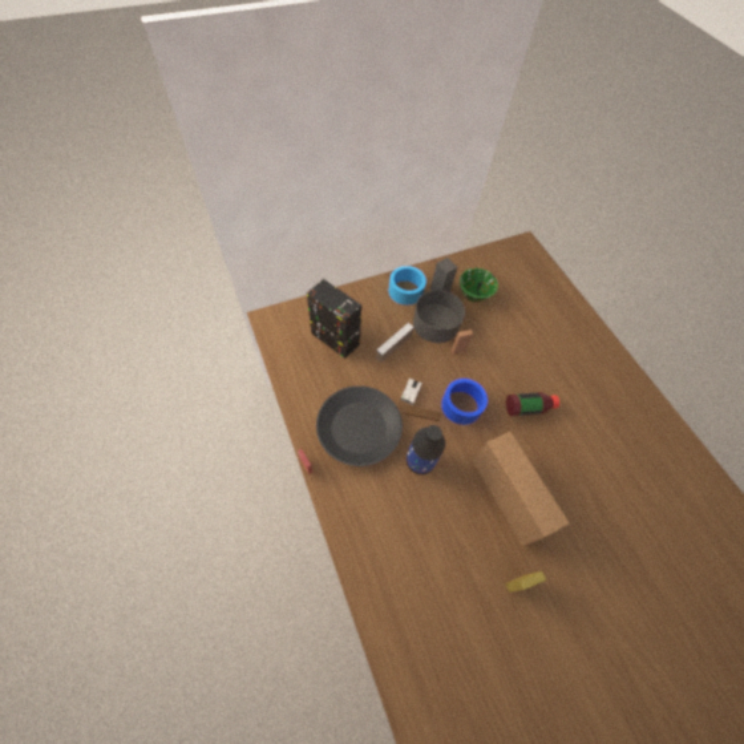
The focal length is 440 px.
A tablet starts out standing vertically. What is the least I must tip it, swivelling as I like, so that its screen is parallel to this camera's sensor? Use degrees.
61
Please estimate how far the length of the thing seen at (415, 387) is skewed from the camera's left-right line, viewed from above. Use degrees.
67
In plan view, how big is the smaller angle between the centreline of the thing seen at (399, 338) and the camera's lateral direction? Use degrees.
46
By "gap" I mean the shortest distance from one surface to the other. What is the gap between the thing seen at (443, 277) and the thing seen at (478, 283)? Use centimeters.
1.4
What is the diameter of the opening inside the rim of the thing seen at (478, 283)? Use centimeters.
9.1
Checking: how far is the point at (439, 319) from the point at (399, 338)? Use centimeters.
14.1
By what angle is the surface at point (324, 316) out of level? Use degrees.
90
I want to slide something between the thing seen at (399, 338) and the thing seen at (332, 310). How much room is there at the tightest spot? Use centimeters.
5.5
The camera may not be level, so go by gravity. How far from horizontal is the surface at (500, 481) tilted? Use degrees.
90
